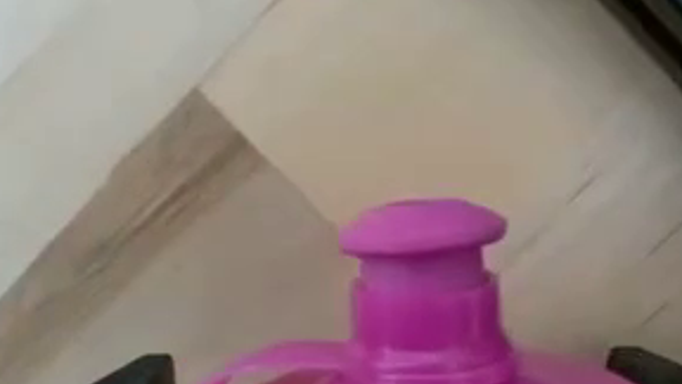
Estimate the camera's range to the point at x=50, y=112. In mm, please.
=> 117 millimetres.
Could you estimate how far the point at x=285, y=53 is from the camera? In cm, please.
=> 11.4 centimetres.
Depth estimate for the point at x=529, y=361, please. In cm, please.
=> 9.2 centimetres.
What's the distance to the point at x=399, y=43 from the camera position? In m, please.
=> 0.113 metres.
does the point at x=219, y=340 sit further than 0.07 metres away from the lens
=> Yes.
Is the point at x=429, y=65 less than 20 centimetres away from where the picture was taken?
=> Yes.
